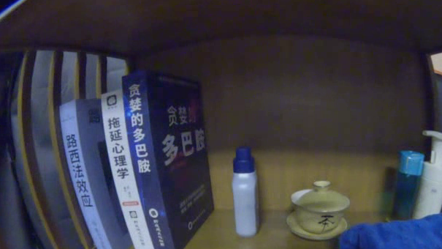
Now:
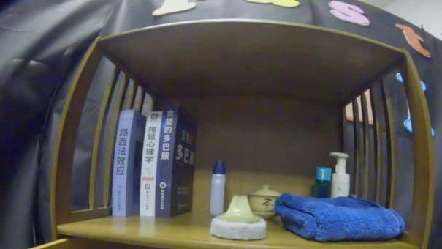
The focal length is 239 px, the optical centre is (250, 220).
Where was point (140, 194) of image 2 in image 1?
[127, 225]
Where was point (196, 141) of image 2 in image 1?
[202, 112]
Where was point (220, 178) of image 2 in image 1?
[246, 180]
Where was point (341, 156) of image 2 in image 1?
[439, 137]
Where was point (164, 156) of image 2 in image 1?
[143, 167]
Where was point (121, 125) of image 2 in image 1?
[65, 130]
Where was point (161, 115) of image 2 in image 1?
[122, 96]
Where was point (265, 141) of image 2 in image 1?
[314, 102]
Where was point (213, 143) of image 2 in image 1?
[231, 110]
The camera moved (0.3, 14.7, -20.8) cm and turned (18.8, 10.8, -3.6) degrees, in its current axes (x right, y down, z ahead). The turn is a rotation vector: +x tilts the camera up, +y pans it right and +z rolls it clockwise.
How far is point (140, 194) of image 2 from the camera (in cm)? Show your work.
In image 1: (127, 225)
Lens distortion: too large to triangulate
Depth by eye ≈ 45.4 cm
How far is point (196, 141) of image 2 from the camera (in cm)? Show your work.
In image 1: (202, 112)
Lens distortion: too large to triangulate
Depth by eye ≈ 60.3 cm
